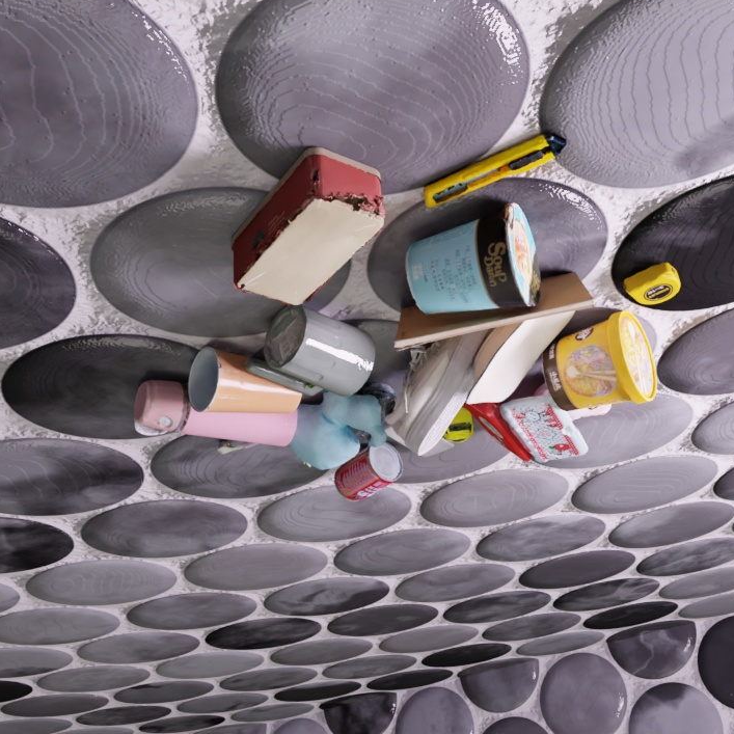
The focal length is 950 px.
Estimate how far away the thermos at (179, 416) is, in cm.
122.1
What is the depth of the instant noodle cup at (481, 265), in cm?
99.3
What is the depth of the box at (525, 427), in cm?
132.9
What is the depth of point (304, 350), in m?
1.07
